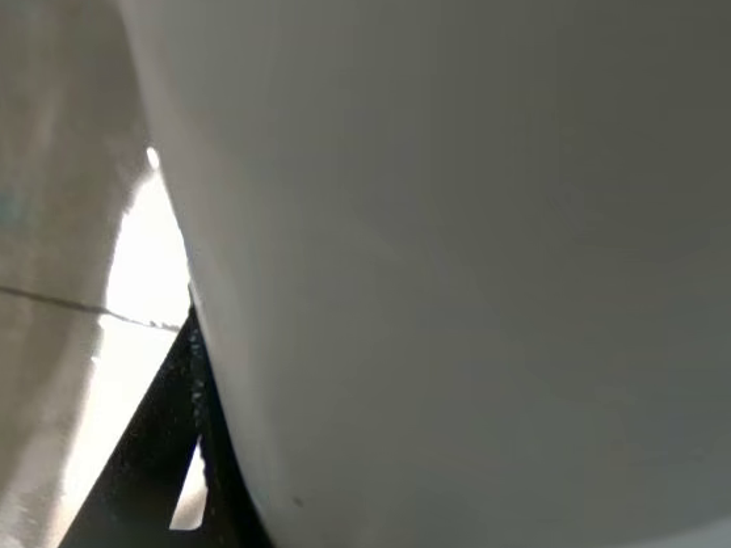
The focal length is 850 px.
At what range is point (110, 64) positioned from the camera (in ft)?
1.415

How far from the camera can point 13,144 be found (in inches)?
16.69

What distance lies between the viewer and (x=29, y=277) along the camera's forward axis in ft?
1.393

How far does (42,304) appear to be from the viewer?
426 mm

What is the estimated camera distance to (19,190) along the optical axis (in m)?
0.424

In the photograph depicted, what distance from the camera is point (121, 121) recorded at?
431 millimetres
